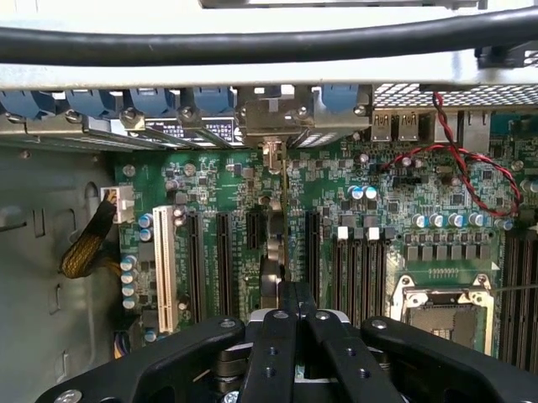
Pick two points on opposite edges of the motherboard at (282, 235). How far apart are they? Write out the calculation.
Real size ≈ 27.5 cm
Edges: (120, 235), (507, 235)
Apparent size = 507 - 120 = 387 px
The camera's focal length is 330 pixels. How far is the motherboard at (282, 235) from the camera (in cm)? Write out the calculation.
Distance from the camera = focal length * real size / apparent size = 330 * 27.5 / 387 = 23.4 cm
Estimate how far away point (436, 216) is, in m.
0.22
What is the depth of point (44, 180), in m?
0.17
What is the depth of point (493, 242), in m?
0.23
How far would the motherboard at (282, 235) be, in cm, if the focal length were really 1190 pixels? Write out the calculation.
Distance from the camera = focal length * real size / apparent size = 1190 * 27.5 / 387 = 84.6 cm
